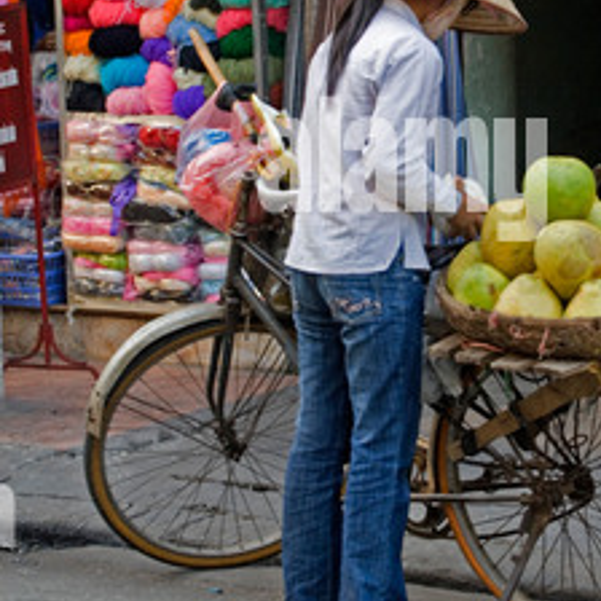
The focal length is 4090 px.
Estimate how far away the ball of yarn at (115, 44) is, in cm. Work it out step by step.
Edge pixels: (89, 47), (141, 39)
Physical span ≈ 21.9 cm
Apparent span = √((141 − 89)² + (47 − 39)²) = 53 px
Depth = focal length × physical span ÷ apparent span = 4090 × 21.9 ÷ 53 = 1690.0 cm
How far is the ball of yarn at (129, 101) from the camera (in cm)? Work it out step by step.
Edge pixels: (105, 101), (147, 101)
Physical span ≈ 17.1 cm
Apparent span = 147 − 105 = 42 px
Depth = focal length × physical span ÷ apparent span = 4090 × 17.1 ÷ 42 = 1665.2 cm
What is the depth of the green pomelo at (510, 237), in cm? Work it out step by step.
Edge pixels: (508, 198), (508, 278)
Physical span ≈ 20.8 cm
Apparent span = 278 − 198 = 80 px
Depth = focal length × physical span ÷ apparent span = 4090 × 20.8 ÷ 80 = 1063.4 cm
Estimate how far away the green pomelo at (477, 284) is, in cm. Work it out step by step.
Edge pixels: (491, 266), (468, 307)
Physical span ≈ 12.2 cm
Apparent span = √((491 − 468)² + (307 − 266)²) = 47 px
Depth = focal length × physical span ÷ apparent span = 4090 × 12.2 ÷ 47 = 1061.7 cm
